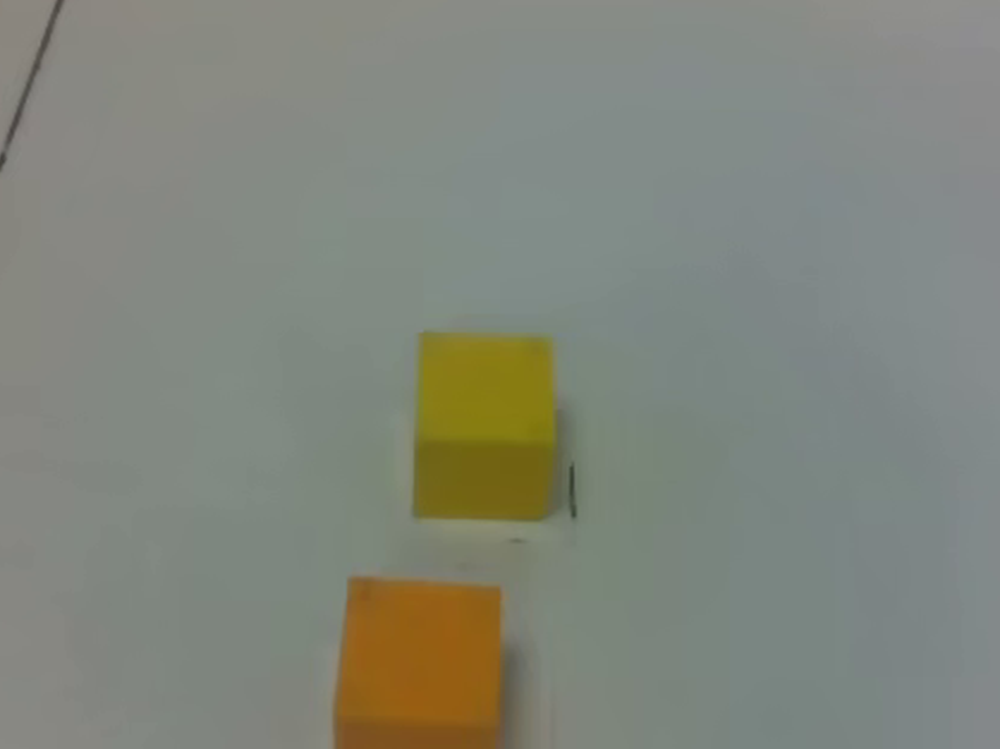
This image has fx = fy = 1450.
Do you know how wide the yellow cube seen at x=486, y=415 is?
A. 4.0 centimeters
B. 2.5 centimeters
A
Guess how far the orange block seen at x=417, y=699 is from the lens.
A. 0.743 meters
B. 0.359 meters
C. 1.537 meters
B
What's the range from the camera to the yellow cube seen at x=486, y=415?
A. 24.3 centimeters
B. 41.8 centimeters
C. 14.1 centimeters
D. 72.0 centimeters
B
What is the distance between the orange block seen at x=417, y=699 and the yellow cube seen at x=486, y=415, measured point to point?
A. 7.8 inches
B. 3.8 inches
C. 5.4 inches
B
